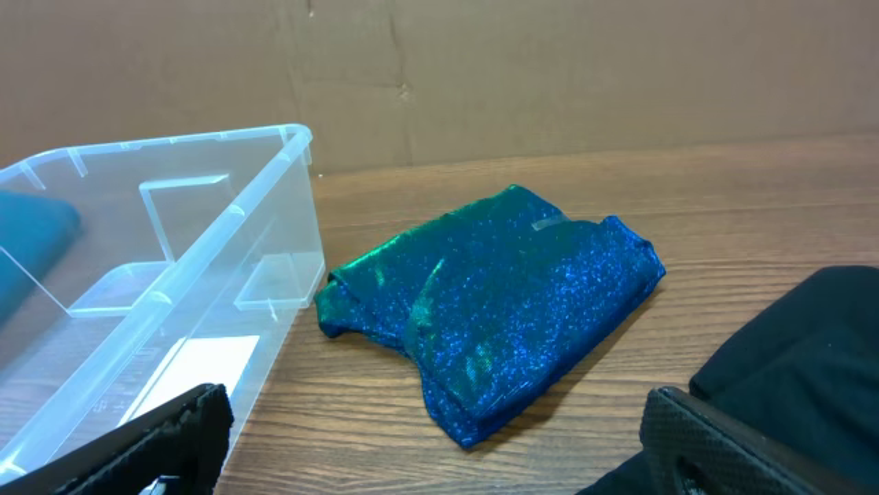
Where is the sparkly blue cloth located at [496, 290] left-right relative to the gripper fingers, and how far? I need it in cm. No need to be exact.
4 centimetres to the right, more or less.
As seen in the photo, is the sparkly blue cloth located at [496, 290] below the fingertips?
No.
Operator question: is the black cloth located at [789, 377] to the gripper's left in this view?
no
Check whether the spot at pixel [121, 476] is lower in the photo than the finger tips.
Yes.
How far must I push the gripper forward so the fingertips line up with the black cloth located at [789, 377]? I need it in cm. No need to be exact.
Around 14 centimetres forward.
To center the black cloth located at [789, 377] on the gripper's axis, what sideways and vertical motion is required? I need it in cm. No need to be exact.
It's 21 centimetres to the right and 11 centimetres down.
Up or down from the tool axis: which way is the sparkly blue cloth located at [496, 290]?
It's down in the gripper's frame.
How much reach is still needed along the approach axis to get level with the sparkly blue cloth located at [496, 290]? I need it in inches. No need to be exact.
Around 8 inches forward.
